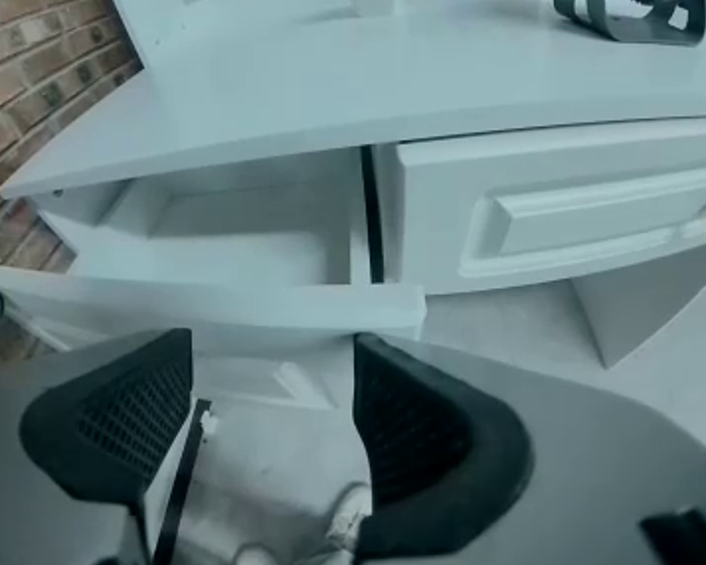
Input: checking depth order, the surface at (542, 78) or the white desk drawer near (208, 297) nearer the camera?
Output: Should be the white desk drawer near (208, 297).
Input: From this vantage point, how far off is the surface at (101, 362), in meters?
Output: Looks like 0.061m.
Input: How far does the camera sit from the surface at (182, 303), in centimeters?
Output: Approximately 10.8cm.
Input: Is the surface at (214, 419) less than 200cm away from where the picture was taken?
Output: yep
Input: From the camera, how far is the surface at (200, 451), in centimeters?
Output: Estimated at 71.4cm.
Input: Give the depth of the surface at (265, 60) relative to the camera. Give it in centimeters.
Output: Approximately 23.0cm.
